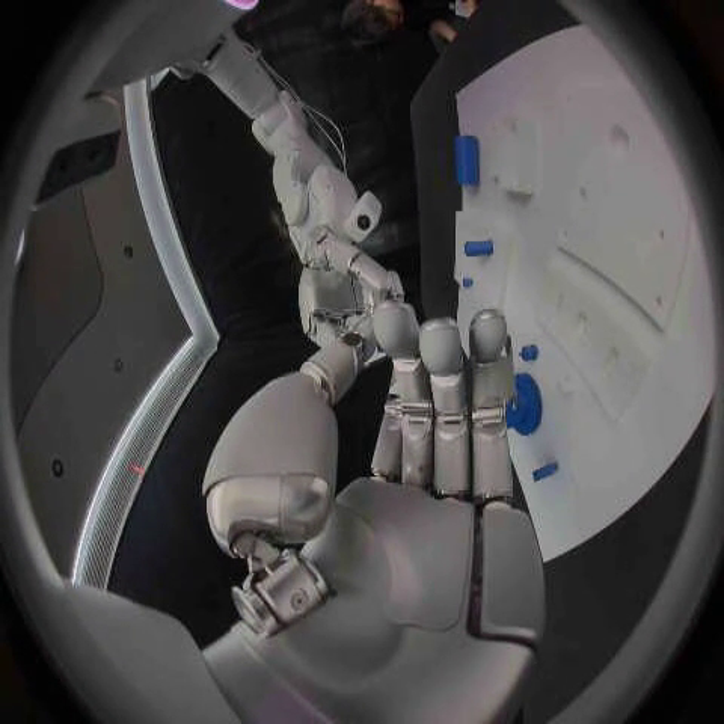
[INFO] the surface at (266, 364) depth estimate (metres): 1.2
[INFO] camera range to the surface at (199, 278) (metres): 1.2
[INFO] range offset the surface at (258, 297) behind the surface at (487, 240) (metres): 1.1
